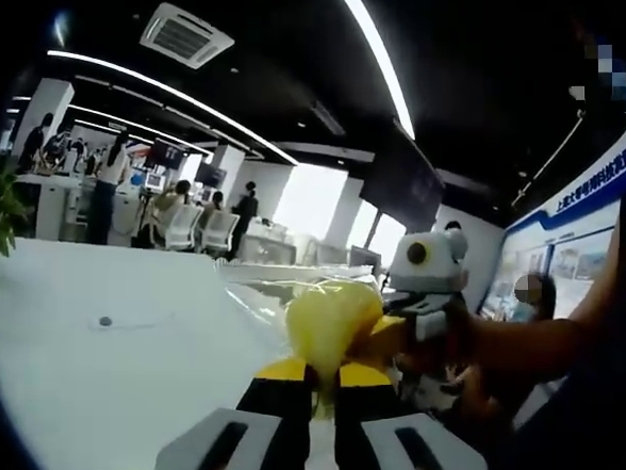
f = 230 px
### What's the depth of the surface at column 292, row 191 in this frame, in metres? Roughly is fine.
5.2 m

### Guess how far the surface at column 341, row 63 is from the lens. (Unit: metres) Roughly is fine.
1.9 m

### Does the surface at column 319, row 62 sit beyond the 1 m mark from the camera?
yes

### Estimate the camera's range to the surface at column 433, row 77. (Unit: metres) Roughly is fine.
1.5 m

### From the camera, how far is the surface at column 259, row 151, in metres? Roughly is fine.
5.4 m

### Estimate the camera's range to the surface at column 350, row 173. (Unit: metres) Roughly is fine.
4.7 m

### What is the distance between the surface at column 350, row 173 and the surface at column 319, row 62, measured point to point, in metres? Roughly is fine.
2.9 m

### Camera-to-surface at column 401, row 179 range, in metres? Roughly is fine.
0.8 m

